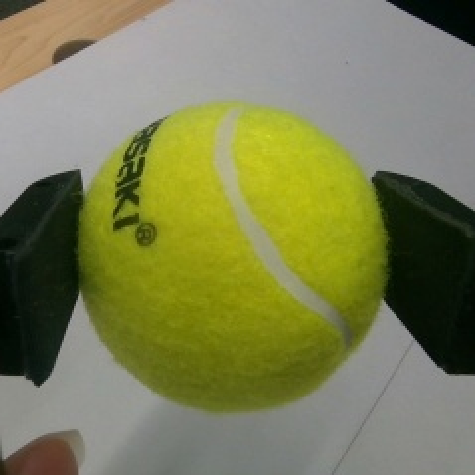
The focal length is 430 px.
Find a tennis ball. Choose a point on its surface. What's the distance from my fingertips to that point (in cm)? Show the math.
Where the fingertips would meet: at (217, 220), depth ≈ 10.8 cm
Tennis ball: at (231, 233), depth ≈ 6.4 cm
Forward = object depth - fingertip depth = 6.4 - 10.8 = -4.4 cm
Right of the fingertips ≈ 0.0 cm
Down from the fingertips ≈ 0.4 cm
Distance = √(forward² + right² + down²) = √((-4.4)² + 0.0² + 0.4²) = 4.4 cm
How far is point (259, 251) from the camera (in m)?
0.064
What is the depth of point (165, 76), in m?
0.322
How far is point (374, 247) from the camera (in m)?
0.077
